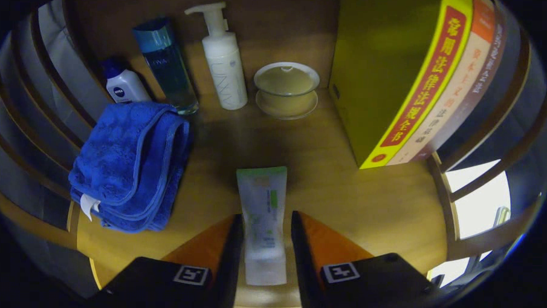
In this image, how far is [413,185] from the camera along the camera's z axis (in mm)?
202

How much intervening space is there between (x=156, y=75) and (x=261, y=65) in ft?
0.491

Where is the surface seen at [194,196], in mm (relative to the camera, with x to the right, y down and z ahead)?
(-89, 57, 209)

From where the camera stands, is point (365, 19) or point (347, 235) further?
point (347, 235)

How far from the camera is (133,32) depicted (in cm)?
14.0

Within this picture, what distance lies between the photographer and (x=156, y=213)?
6.57 inches

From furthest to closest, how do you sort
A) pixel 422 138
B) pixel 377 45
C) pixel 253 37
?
pixel 253 37, pixel 422 138, pixel 377 45

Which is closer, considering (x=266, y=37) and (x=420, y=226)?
(x=420, y=226)

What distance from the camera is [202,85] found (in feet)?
0.936

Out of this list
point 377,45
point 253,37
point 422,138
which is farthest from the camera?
point 253,37

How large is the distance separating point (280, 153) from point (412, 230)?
197mm

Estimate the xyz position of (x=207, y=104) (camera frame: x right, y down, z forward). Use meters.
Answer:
(-0.106, -0.090, 0.295)

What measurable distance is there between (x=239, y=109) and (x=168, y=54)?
13.8 centimetres

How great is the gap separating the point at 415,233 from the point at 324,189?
0.441ft

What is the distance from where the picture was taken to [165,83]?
0.224 m

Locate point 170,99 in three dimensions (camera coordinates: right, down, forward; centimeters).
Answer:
(-15.3, -9.0, 25.5)

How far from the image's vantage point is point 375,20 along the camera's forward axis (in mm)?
117

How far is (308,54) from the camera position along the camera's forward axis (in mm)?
242

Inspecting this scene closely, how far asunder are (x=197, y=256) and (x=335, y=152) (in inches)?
7.89

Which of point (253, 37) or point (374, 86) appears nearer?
point (374, 86)

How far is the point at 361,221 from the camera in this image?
0.186 m

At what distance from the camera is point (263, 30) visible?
0.204 meters

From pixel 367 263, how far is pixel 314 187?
0.145m
